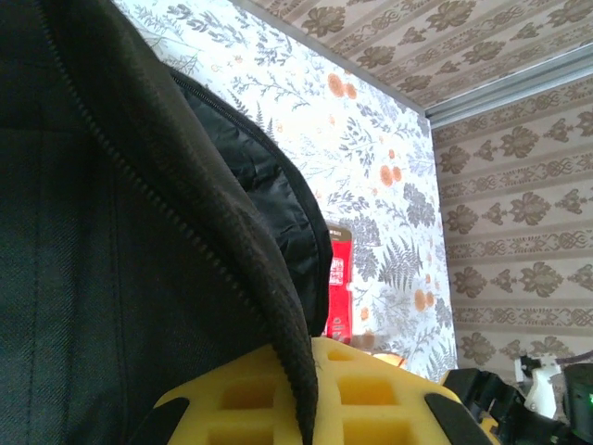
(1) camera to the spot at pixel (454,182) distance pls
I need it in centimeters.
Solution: 83.3 cm
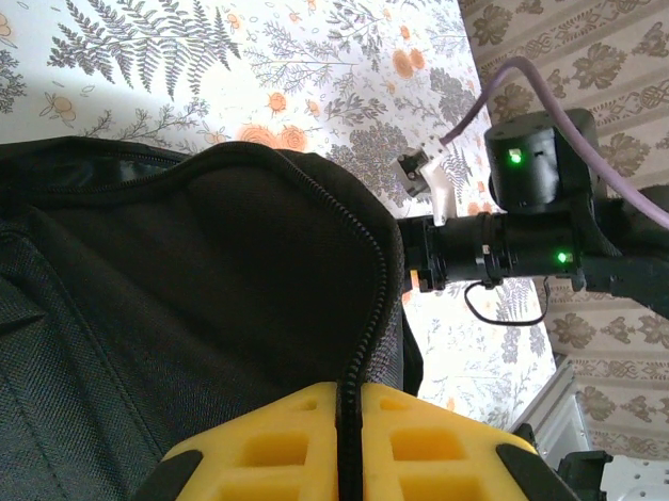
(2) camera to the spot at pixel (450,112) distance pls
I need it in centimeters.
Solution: 61.6 cm
